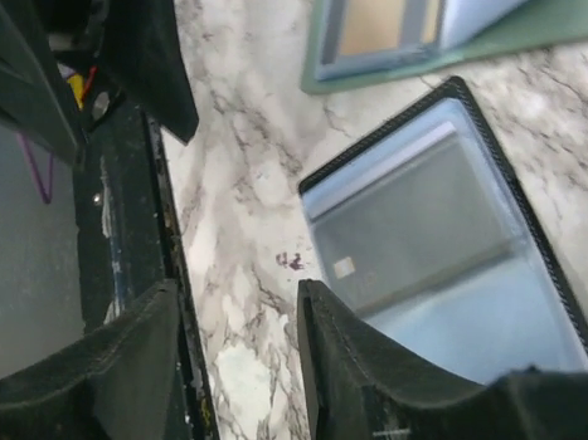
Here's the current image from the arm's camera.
(1) What distance separates the point at column 344, row 4 from the camera, in cm? Just the number.
Solution: 28.0
(2) Which has the larger distance to the camera, the point at column 5, row 132 or the point at column 336, row 182?
Solution: point at column 5, row 132
(3) Compute the depth of the point at column 282, row 314 in camera coordinates. In cm, please. Just the number.
Solution: 28.4
(4) Estimate depth: the point at column 285, row 233. In cm, please. Just the number.
Solution: 29.6
